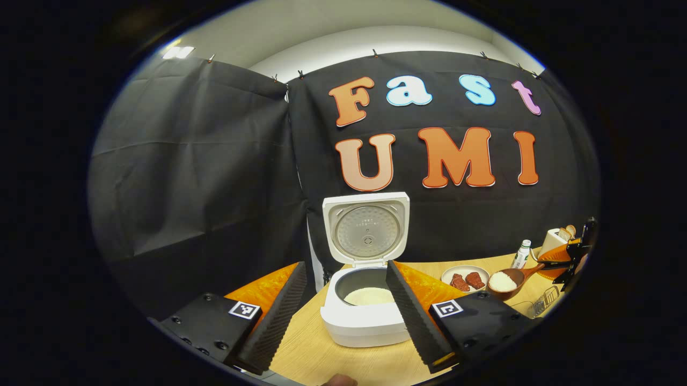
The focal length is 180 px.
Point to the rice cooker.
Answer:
(366, 316)

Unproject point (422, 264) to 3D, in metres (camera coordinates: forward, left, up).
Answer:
(0.668, -0.364, -0.356)

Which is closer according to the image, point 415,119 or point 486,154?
point 486,154

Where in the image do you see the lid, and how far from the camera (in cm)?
[366, 228], 47.1 cm

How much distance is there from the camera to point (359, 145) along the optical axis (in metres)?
0.867

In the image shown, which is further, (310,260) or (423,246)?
(310,260)

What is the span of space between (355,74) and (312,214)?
1078 millimetres

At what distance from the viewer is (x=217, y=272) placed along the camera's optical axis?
493 mm

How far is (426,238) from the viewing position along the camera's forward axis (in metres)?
0.744

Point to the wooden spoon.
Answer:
(510, 280)

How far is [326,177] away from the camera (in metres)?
1.030

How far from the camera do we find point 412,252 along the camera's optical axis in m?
0.785

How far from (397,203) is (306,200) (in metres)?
0.748

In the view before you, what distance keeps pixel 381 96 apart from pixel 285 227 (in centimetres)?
97.4

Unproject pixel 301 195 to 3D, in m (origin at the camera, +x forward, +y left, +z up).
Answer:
(1.075, 0.264, 0.005)

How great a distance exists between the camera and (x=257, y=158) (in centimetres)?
77.3

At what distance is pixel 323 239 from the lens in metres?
1.087

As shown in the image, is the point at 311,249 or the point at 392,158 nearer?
the point at 392,158

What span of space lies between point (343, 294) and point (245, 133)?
89.0cm

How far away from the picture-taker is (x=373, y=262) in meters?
0.505
